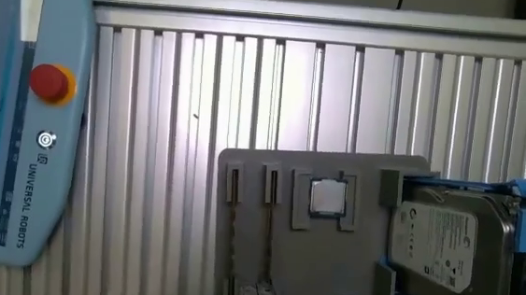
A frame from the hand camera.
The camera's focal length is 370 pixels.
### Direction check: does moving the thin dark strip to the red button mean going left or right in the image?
Left.

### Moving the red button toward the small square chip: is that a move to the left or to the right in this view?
Right.

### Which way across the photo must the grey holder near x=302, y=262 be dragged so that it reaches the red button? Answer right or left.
Left.

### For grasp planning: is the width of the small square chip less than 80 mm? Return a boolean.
True

